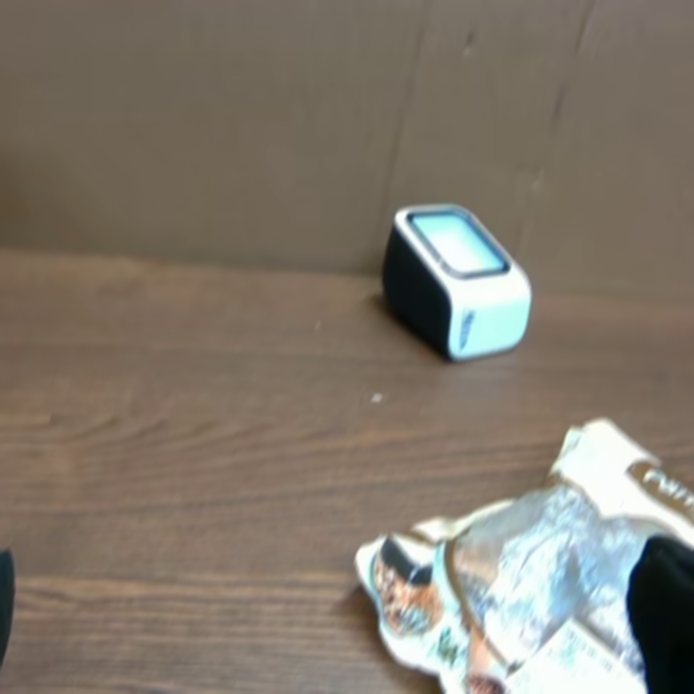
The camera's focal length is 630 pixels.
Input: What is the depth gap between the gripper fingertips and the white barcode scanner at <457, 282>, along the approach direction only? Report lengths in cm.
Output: 39.6 centimeters in the pointing direction.
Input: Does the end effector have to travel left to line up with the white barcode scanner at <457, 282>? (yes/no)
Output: no
